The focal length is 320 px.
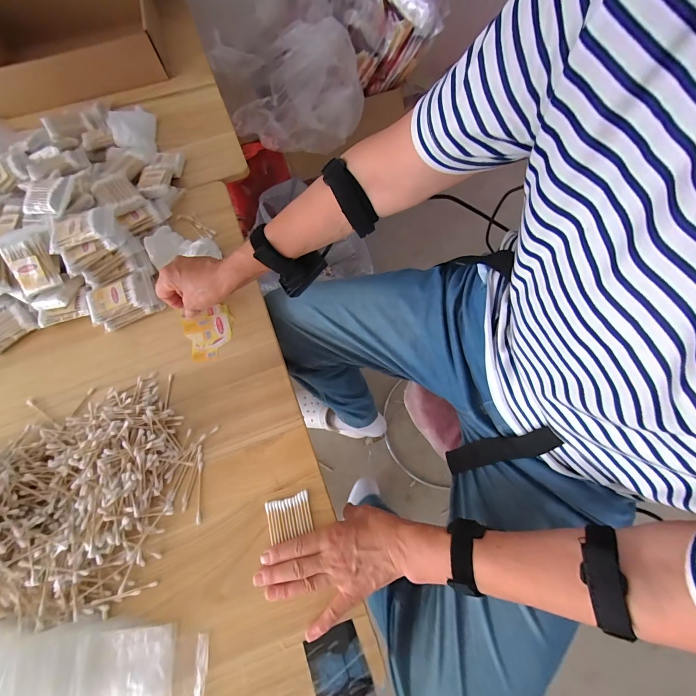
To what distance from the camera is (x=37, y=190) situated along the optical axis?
499 mm

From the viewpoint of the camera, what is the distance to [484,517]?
394 millimetres

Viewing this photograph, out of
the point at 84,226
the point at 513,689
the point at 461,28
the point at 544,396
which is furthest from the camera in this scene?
the point at 461,28

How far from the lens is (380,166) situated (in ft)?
0.988

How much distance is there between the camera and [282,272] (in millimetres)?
415

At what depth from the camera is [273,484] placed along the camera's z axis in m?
0.418

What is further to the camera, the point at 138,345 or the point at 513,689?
the point at 138,345

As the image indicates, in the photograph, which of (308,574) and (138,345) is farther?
(138,345)

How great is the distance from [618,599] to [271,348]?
1.443ft

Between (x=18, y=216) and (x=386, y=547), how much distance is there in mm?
731

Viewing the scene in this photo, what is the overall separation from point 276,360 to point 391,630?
0.384m

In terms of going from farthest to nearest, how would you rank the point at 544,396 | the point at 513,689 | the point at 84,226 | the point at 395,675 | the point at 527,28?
the point at 84,226, the point at 395,675, the point at 513,689, the point at 544,396, the point at 527,28

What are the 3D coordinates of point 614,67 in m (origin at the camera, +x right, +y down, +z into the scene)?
(0.128, -0.135, 0.154)

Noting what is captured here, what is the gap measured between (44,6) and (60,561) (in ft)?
3.503

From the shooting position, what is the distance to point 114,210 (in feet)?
1.686

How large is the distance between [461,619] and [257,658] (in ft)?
0.761

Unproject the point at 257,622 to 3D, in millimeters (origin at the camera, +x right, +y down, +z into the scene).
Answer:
(-104, 316, 369)

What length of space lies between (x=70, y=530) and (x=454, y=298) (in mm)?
550

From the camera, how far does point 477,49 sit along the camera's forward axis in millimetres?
207

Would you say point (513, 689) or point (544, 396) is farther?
point (513, 689)

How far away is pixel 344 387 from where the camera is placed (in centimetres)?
66.5

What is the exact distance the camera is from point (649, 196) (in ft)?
0.560

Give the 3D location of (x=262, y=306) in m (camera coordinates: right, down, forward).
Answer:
(-0.137, -0.067, 0.515)
